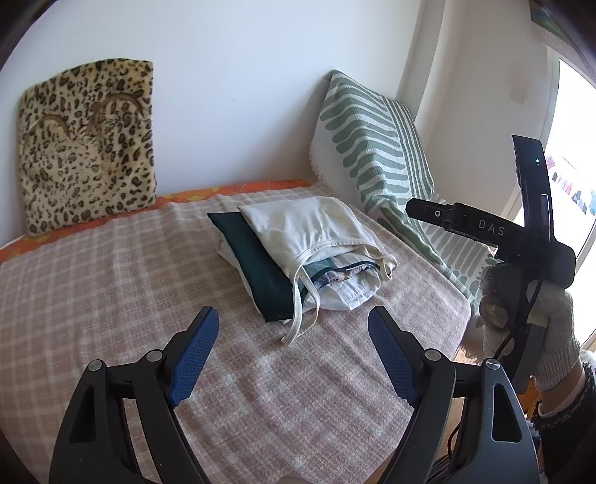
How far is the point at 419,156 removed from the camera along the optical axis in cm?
77.7

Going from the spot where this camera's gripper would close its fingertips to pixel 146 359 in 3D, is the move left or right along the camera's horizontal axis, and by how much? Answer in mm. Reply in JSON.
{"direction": "left", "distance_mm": 56}

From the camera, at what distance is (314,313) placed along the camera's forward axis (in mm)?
296

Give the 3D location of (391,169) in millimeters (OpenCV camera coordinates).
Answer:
(324, -254, 685)

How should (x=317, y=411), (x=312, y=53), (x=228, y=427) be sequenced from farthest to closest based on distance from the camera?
(x=312, y=53) > (x=317, y=411) > (x=228, y=427)

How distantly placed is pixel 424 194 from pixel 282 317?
2.633ft

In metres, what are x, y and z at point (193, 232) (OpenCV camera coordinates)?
(-0.178, -0.024, 0.382)

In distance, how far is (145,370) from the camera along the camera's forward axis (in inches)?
2.40

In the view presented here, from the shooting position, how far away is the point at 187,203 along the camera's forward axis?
45.8 centimetres

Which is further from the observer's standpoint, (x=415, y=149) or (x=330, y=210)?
(x=415, y=149)

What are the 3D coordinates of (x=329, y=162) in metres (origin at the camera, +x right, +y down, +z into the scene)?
(0.114, -0.269, 0.703)

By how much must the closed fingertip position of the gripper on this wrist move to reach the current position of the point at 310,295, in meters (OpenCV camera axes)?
(0.022, 0.031, 0.168)

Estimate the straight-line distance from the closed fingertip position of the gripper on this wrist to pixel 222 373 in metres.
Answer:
0.15

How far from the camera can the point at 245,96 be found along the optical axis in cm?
53.0

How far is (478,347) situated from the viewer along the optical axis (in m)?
0.42

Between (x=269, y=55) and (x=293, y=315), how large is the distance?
660mm

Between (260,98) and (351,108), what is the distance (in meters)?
0.28

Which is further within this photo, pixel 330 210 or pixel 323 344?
pixel 330 210

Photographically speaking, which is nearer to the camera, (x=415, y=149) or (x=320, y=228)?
(x=320, y=228)

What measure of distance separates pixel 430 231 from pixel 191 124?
3.007 feet

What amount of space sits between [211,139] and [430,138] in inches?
37.47

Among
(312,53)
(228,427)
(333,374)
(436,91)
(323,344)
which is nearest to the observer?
(228,427)

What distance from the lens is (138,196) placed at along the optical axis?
40.5 centimetres

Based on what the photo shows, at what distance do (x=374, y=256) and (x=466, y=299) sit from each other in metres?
0.28

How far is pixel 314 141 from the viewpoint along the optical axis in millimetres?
707

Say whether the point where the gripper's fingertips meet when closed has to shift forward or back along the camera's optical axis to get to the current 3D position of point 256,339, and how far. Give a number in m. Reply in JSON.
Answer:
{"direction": "forward", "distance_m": 0.126}

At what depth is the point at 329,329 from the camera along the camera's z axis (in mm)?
291
